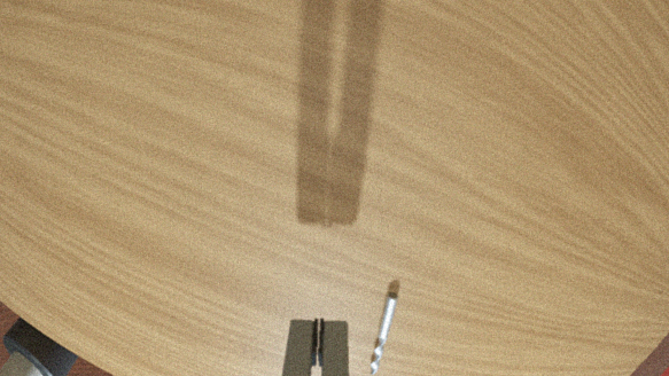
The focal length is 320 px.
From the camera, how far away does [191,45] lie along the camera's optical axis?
4.49 inches

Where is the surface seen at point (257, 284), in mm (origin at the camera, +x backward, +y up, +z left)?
(-161, -51, 40)

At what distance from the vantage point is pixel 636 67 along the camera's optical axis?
0.109 m

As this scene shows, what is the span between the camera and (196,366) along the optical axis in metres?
0.195

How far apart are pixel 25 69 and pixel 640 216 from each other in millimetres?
386

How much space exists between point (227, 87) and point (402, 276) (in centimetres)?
12.1

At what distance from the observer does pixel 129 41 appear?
0.112 m

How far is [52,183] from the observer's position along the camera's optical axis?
0.139m

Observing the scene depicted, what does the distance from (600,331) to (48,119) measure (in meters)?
0.419

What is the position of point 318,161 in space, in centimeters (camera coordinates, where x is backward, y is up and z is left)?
(-13.4, 1.1, 0.7)

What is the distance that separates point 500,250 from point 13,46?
299 mm

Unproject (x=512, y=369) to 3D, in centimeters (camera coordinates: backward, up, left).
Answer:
(-19.8, -14.2, -13.9)

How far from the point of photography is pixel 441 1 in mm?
107

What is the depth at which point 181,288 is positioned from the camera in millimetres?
164

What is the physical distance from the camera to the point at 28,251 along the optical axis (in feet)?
0.531

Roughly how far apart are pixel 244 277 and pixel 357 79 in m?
0.112

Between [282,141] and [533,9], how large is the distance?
12.3cm

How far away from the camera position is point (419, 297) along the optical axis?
0.163 m
